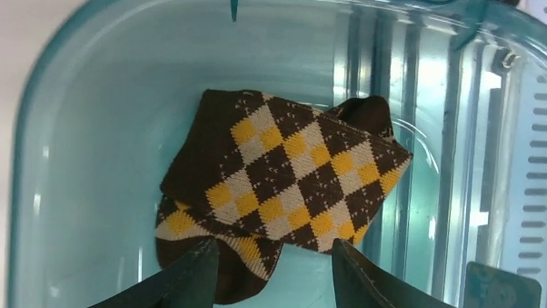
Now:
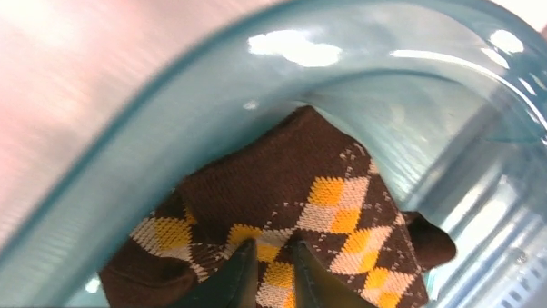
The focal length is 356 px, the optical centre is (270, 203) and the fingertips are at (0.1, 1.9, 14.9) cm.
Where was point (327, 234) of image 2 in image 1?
[266, 155]
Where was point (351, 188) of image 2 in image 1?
[257, 117]
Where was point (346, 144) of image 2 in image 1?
[236, 97]
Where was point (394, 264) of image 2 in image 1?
[345, 143]
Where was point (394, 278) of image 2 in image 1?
[356, 153]
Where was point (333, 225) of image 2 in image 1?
[265, 145]
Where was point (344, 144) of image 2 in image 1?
[235, 98]
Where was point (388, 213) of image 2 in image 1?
[302, 113]
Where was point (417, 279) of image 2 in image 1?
[372, 141]
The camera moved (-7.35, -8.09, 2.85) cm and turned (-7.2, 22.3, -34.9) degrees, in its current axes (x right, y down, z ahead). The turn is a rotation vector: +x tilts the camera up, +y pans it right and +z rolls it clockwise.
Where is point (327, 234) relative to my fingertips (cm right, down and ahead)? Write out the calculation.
Same point in image 1: (266, 155)
Lens distortion: small
With the camera's turn undone = (266, 155) rotated by (7.2, -22.3, 34.9) degrees = (173, 69)
Disparity in y = 69 - 234 = -165 px
Pixels from centre = 69 - 203 = -134 px
Depth = (focal length * move down - pixels from centre * move ahead) / disparity = (356 * (-8.09) - (-134) * 2.85) / (-165) = (-2880.04 - (-381.9)) / (-165) = -2498.14 / (-165) = 15.1 cm
Right of the camera = (x - centre x) * depth / focal length = (327 - 270) * 15.1 / 356 = 2.4 cm
Down from the camera = (y - centre y) * depth / focal length = (234 - 203) * 15.1 / 356 = 1.3 cm
Offset = (right, down, depth) - fingertips = (2.4, 1.3, 15.1) - (0.1, 1.9, 14.9) = (2.3, -0.6, 0.2) cm
Between the fingers? maybe
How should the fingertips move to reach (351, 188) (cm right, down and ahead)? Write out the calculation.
Same point in image 1: (257, 117)
Lens distortion: small
With the camera's turn undone = (257, 117) rotated by (7.2, -22.3, 34.9) degrees = (189, 28)
Disparity in x = 189 - 351 = -162 px
Pixels from centre = 189 - 270 = -81 px
Depth = (focal length * move right - pixels from centre * move ahead) / disparity = (356 * (-7.35) - (-81) * 2.85) / (-162) = (-2616.6 - (-230.85)) / (-162) = -2385.75 / (-162) = 14.7 cm
Right of the camera = (x - centre x) * depth / focal length = (351 - 270) * 14.7 / 356 = 3.3 cm
Down from the camera = (y - centre y) * depth / focal length = (188 - 203) * 14.7 / 356 = -0.6 cm
Offset = (right, down, depth) - fingertips = (3.3, -0.6, 14.7) - (0.1, 1.9, 14.9) = (3.2, -2.5, -0.2) cm
Between the fingers? no
